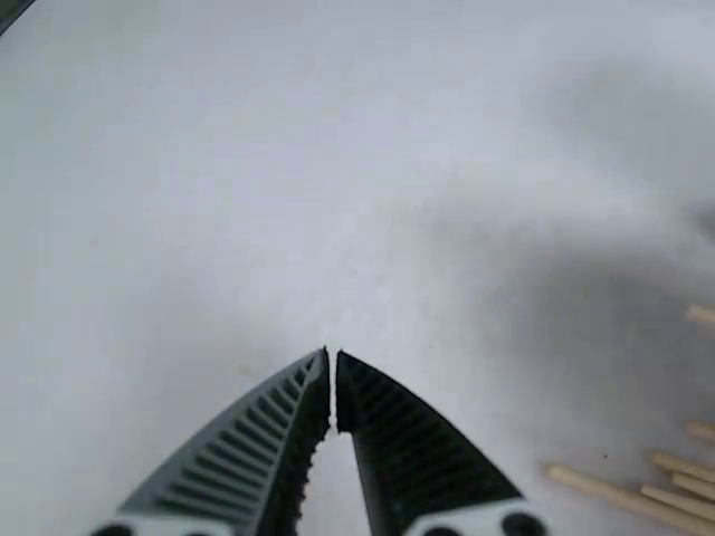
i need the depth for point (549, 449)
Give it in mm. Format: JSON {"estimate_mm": 175}
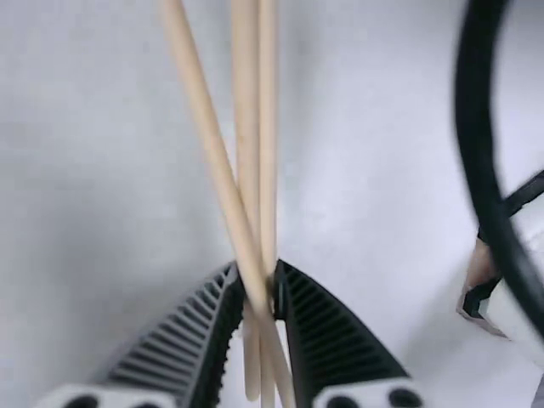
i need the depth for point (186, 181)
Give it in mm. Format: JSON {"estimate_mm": 143}
